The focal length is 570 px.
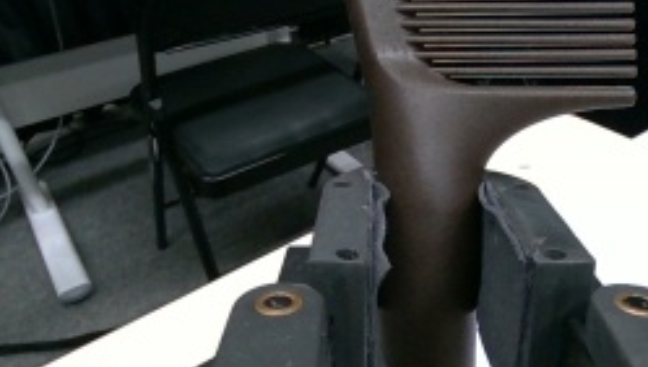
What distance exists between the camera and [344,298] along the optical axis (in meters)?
0.08

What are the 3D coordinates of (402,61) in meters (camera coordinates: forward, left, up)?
(0.101, -0.014, 0.022)

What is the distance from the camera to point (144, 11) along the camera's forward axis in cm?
77.2

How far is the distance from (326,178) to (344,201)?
4.919 feet

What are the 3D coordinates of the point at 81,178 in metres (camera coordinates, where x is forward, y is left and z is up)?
(1.736, 0.697, 0.011)

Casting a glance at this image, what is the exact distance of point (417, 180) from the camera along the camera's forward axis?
9.8 cm

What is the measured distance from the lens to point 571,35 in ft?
0.32

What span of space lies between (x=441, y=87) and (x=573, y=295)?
41 mm

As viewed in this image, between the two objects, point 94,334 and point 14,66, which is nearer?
point 94,334

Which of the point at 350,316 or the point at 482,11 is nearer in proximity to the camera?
the point at 350,316

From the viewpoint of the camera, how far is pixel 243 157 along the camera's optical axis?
946 mm

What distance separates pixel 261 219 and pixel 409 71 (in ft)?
4.61

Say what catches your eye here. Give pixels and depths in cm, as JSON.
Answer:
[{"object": "dark brown comb", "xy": [487, 11], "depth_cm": 9.9}]

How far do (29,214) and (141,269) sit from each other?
0.37 meters

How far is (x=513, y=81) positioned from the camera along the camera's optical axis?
0.325 feet

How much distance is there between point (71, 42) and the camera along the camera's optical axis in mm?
1696

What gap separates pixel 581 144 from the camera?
0.47 metres

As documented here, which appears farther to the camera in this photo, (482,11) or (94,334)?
(94,334)
